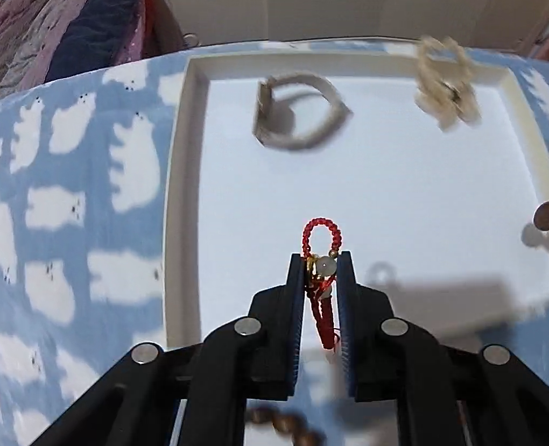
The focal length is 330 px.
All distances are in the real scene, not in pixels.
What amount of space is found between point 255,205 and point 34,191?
0.221 metres

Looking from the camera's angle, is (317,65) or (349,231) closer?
(349,231)

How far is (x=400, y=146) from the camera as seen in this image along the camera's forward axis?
0.268 metres

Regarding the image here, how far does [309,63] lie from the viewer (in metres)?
0.273

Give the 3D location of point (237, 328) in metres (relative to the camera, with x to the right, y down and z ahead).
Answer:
(-0.009, 0.026, 0.078)

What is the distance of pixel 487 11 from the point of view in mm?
852

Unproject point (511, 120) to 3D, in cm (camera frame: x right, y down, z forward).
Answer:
(24.9, -10.4, 27.4)

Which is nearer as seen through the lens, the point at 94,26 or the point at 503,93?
the point at 503,93

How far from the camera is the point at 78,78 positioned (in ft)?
0.979

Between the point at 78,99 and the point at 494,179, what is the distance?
42.4 cm

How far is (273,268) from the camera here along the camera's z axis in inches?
9.54

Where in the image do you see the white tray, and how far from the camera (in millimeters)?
(177,184), 241 millimeters

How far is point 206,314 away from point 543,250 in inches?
11.82

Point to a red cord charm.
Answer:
(320,240)

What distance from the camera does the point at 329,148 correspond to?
0.268m

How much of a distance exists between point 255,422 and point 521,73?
460mm

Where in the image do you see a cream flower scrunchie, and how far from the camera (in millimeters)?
(444, 87), 258 millimeters

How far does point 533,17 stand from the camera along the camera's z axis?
829 mm

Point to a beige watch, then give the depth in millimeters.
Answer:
(298, 119), 277 millimeters

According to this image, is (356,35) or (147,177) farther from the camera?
(356,35)

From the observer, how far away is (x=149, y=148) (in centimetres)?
27.2
